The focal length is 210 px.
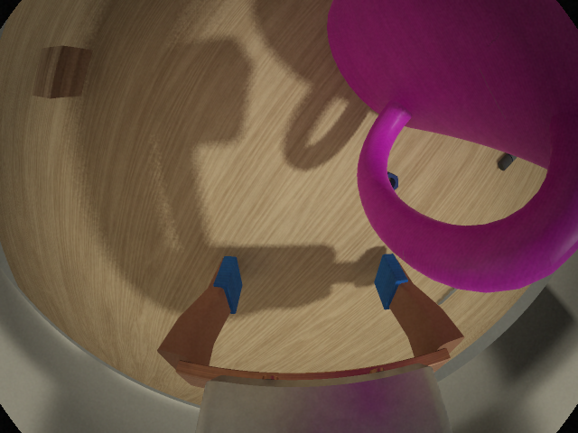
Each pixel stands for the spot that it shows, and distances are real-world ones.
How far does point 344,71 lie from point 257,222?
0.276ft

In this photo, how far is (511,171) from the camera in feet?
0.319

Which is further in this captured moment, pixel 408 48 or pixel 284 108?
pixel 284 108

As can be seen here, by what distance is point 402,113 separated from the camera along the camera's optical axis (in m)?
0.059

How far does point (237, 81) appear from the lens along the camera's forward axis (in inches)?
3.15

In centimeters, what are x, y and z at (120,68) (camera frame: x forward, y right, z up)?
(6.9, -8.9, 7.9)

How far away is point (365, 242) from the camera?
11.9 cm

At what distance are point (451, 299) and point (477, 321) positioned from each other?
5.02 inches

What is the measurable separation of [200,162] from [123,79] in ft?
0.224

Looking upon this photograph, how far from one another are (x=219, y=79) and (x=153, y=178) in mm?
61

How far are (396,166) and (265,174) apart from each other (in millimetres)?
67

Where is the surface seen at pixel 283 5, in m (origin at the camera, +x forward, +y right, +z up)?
(0.063, -0.003, 0.095)

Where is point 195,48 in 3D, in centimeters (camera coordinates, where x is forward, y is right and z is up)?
(7.1, -4.3, 7.8)

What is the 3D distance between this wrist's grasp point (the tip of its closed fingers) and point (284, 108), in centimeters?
8.7

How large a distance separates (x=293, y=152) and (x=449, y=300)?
7.75 inches

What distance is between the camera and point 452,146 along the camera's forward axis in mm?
92

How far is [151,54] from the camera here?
6.9cm

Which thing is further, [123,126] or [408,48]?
[123,126]

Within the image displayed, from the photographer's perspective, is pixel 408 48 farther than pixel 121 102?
No

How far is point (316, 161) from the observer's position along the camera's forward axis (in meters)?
0.098

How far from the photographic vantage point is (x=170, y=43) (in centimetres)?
6.8

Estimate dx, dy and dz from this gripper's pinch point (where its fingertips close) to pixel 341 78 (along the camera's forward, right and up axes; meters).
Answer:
(-0.039, 0.011, 0.094)

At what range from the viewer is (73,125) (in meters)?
0.078
